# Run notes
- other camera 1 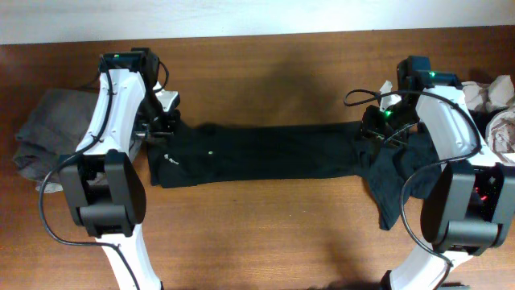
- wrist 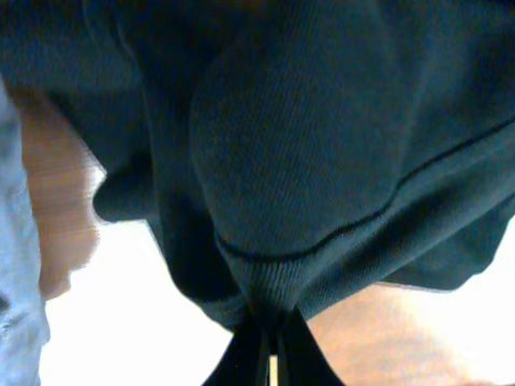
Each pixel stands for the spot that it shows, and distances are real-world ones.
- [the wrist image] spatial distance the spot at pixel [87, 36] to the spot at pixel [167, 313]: 7.0 inches.
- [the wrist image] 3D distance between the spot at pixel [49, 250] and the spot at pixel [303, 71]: 7.0 inches.
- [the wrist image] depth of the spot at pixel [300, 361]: 2.4 inches.
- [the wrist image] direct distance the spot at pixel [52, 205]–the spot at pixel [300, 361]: 6.6 inches.
